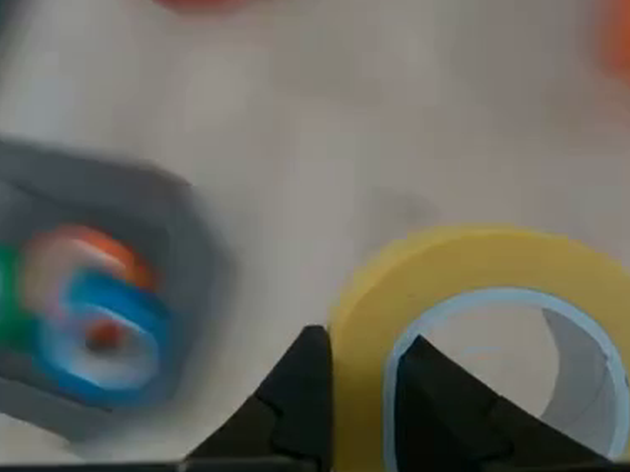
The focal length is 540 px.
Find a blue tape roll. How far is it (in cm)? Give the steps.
Pixel: (111, 380)
Edge pixels: (58, 314), (164, 373)
Apparent span = √((164 − 58)² + (373 − 314)²) = 121 px
Real span ≈ 6.4 cm
Distance = focal length × real span ÷ apparent span = 540 × 6.4 ÷ 121 = 28.6 cm
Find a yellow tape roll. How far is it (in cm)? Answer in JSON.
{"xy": [451, 261], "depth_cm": 9.7}
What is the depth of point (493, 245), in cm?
9.8
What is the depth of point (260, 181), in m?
0.336
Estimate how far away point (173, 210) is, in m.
0.341
